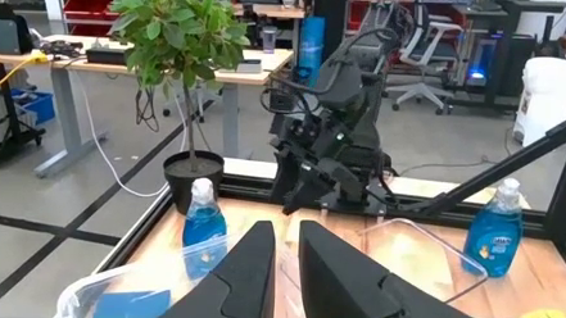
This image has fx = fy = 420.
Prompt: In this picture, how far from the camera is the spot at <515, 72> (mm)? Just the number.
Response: 3805

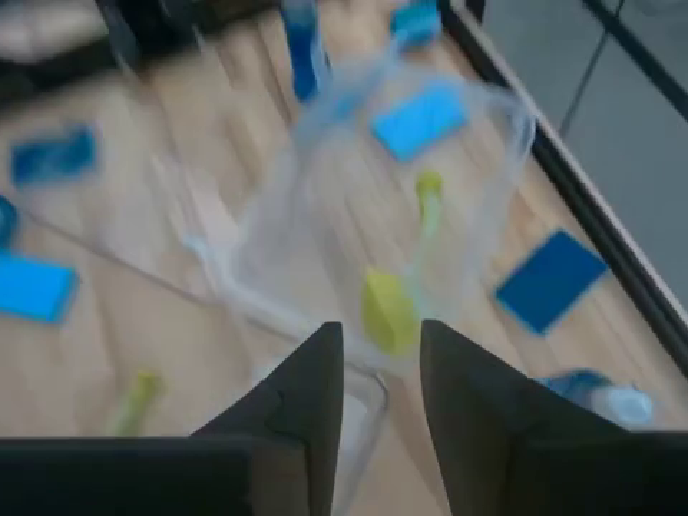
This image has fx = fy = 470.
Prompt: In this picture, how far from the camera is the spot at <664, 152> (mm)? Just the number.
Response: 1458

